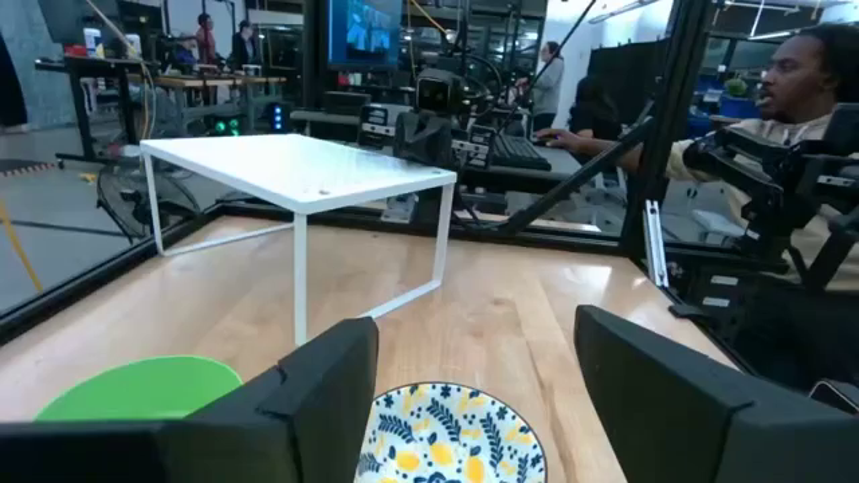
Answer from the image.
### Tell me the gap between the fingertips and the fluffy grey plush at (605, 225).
fluffy grey plush not found

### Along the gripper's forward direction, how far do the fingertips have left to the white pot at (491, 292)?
no white pot in view

